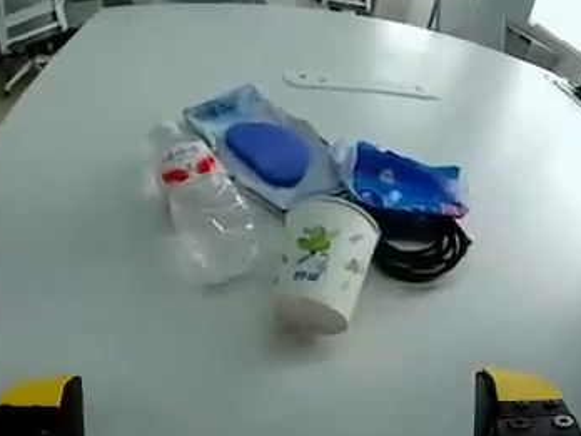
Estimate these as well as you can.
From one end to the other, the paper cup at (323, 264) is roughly 9.6 cm.
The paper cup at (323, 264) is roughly 6.0 cm across.
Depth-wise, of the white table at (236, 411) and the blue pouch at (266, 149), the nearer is the white table.
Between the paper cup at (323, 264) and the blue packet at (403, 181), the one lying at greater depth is the blue packet.
